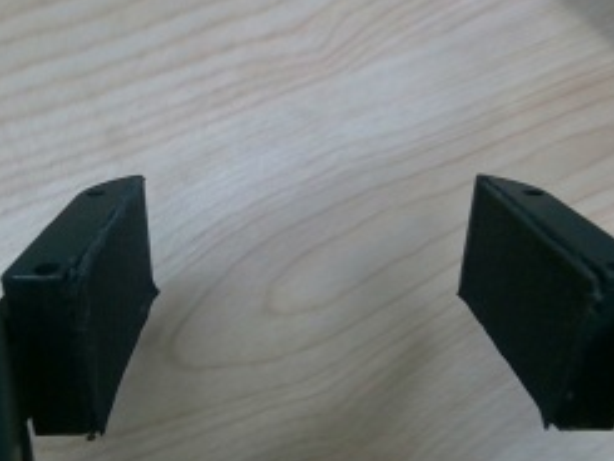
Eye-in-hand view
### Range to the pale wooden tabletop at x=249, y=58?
Around 15.2 cm.

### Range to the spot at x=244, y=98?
Around 14.6 cm.

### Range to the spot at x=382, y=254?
Around 13.2 cm.

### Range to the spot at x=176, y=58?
Around 14.9 cm.

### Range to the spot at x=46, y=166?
Around 13.1 cm.

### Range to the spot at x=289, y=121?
Around 14.5 cm.

